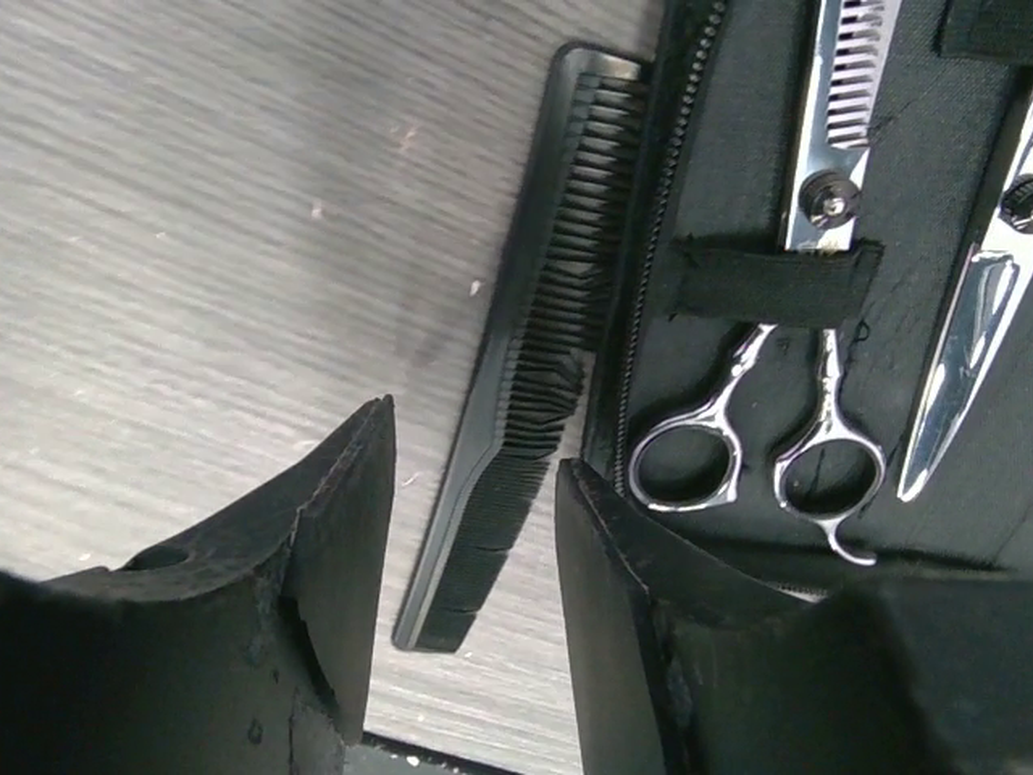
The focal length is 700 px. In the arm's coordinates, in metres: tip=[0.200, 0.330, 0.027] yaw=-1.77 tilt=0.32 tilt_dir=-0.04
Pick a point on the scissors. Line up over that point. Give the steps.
Scissors: at (853, 31)
Where the gripper would land: (474, 424)
Error right in the image ~ 0.059 m
Error up in the image ~ 0.084 m
Image right, in the arm's axes = (cos(yaw), sin(yaw)) = (cos(-1.77), sin(-1.77)) = (-0.198, -0.980)
Image up, in the arm's axes = (-sin(yaw), cos(yaw)) = (0.980, -0.198)
Move = error right * image right + error up * image up = 0.059 * (-0.198, -0.980) + 0.084 * (0.980, -0.198) = (0.071, -0.074) m
Goal = tip + move = (0.200, 0.330) + (0.071, -0.074) = (0.271, 0.256) m
Distance to move = sqrt(0.071**2 + (-0.074)**2) = 0.103 m
Lined up to begin with (within 0.02 m)? 0.103 >= 0.02, so no
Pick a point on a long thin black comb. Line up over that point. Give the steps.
Long thin black comb: at (547, 314)
Where the gripper would land: (474, 424)
Error right in the image ~ 0.015 m
Error up in the image ~ 0.030 m
Image right, in the arm's axes = (cos(yaw), sin(yaw)) = (cos(-1.77), sin(-1.77)) = (-0.198, -0.980)
Image up, in the arm's axes = (-sin(yaw), cos(yaw)) = (0.980, -0.198)
Move = error right * image right + error up * image up = 0.015 * (-0.198, -0.980) + 0.030 * (0.980, -0.198) = (0.026, -0.021) m
Goal = tip + move = (0.200, 0.330) + (0.026, -0.021) = (0.226, 0.309) m
Distance to move = sqrt(0.026**2 + (-0.021)**2) = 0.033 m
Lined up to begin with (within 0.02 m)? 0.033 >= 0.02, so no
